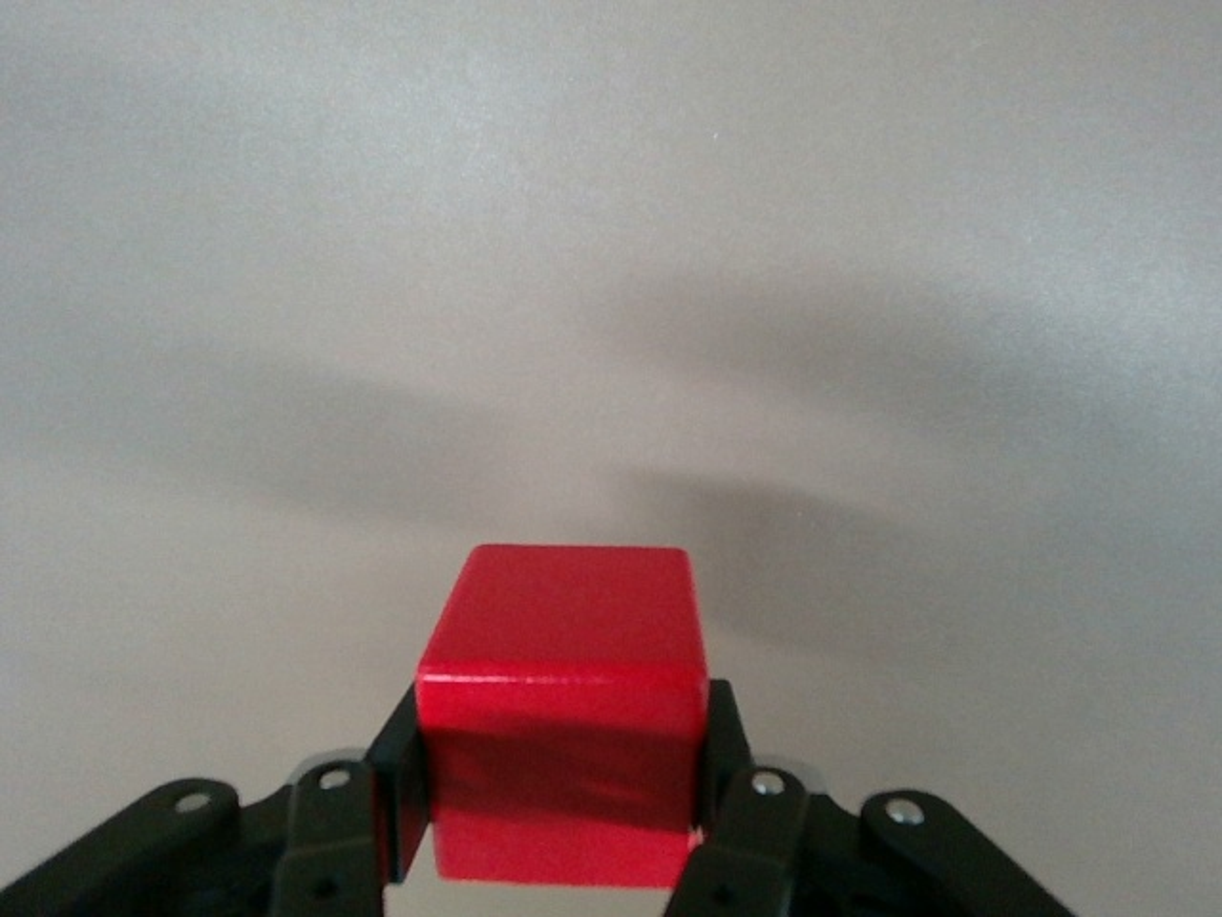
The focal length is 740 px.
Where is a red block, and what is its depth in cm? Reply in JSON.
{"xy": [556, 711], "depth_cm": 12.2}
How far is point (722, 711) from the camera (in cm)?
14.3
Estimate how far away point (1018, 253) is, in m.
0.245
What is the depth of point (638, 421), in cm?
27.4
